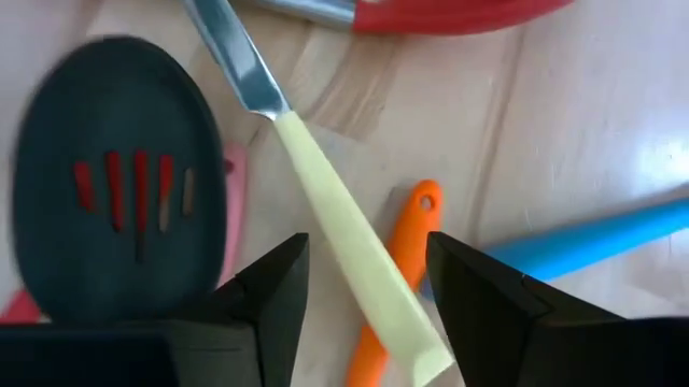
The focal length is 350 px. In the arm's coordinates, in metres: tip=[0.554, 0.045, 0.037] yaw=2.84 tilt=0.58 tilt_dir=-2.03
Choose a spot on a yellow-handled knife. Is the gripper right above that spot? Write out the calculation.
Yellow-handled knife: at (345, 238)
Going straight down, the gripper lands at: (367, 255)
Error right in the picture ≈ -0.008 m
Error up in the picture ≈ 0.007 m
Picture right, in the arm's axes = (cos(yaw), sin(yaw)) = (cos(2.84), sin(2.84)) = (-0.955, 0.297)
Picture up, in the arm's axes = (-sin(yaw), cos(yaw)) = (-0.297, -0.955)
Move = error right × picture right + error up × picture up = -0.008 × (-0.955, 0.297) + 0.007 × (-0.297, -0.955) = (0.006, -0.009) m
Target = tip + move = (0.554, 0.045) + (0.006, -0.009) = (0.560, 0.036) m
Distance to move = √(0.006² + (-0.009)²) = 0.011 m
Lined up (within 0.02 m)? 0.011 < 0.02, so yes
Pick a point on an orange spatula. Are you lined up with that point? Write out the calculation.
Orange spatula: at (412, 234)
Going straight down, the gripper lands at: (367, 255)
Error right in the picture ≈ 0.022 m
Error up in the picture ≈ 0.010 m
Picture right, in the arm's axes = (cos(yaw), sin(yaw)) = (cos(2.84), sin(2.84)) = (-0.955, 0.297)
Picture up, in the arm's axes = (-sin(yaw), cos(yaw)) = (-0.297, -0.955)
Move = error right × picture right + error up × picture up = 0.022 × (-0.955, 0.297) + 0.010 × (-0.297, -0.955) = (-0.024, -0.003) m
Target = tip + move = (0.554, 0.045) + (-0.024, -0.003) = (0.530, 0.042) m
Distance to move = √((-0.024)² + (-0.003)²) = 0.024 m
Lined up (within 0.02 m)? 0.024 ≥ 0.02, so no
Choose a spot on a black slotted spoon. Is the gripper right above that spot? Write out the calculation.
Black slotted spoon: at (118, 183)
Going straight down, the gripper lands at: (367, 255)
Error right in the picture ≈ -0.088 m
Error up in the picture ≈ 0.025 m
Picture right, in the arm's axes = (cos(yaw), sin(yaw)) = (cos(2.84), sin(2.84)) = (-0.955, 0.297)
Picture up, in the arm's axes = (-sin(yaw), cos(yaw)) = (-0.297, -0.955)
Move = error right × picture right + error up × picture up = -0.088 × (-0.955, 0.297) + 0.025 × (-0.297, -0.955) = (0.077, -0.050) m
Target = tip + move = (0.554, 0.045) + (0.077, -0.050) = (0.631, -0.005) m
Distance to move = √(0.077² + (-0.050)²) = 0.092 m
Lined up (within 0.02 m)? 0.092 ≥ 0.02, so no
